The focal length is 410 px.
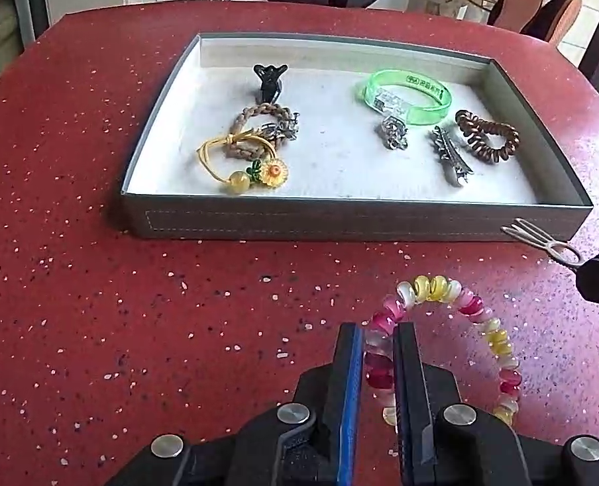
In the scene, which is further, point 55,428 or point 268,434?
point 55,428

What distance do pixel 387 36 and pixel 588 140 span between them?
25.9cm

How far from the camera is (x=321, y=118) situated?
306 mm

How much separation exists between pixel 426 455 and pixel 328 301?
14.4cm

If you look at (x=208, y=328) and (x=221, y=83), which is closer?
(x=208, y=328)

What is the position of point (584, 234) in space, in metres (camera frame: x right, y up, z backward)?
(0.209, 0.005, -0.249)

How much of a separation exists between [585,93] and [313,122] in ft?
1.232

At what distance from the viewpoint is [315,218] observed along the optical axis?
218mm

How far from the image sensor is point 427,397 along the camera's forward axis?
8.4 cm

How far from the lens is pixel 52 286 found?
0.210m

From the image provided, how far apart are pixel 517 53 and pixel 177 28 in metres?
0.439

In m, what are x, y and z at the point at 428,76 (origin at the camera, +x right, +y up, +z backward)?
(0.121, 0.164, -0.362)

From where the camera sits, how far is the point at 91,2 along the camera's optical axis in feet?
2.894

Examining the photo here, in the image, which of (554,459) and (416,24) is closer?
(554,459)

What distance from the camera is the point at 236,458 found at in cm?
6.7

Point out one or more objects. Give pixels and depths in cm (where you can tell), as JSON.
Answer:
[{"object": "brown coil tie", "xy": [487, 134]}, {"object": "green bangle", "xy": [407, 95]}, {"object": "red speckled table", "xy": [44, 308], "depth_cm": 20.0}, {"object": "yellow flower tie", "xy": [250, 168]}, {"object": "grey tray", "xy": [348, 216], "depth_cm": 21.7}]

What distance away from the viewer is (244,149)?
26.9cm

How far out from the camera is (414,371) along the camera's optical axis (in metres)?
0.094
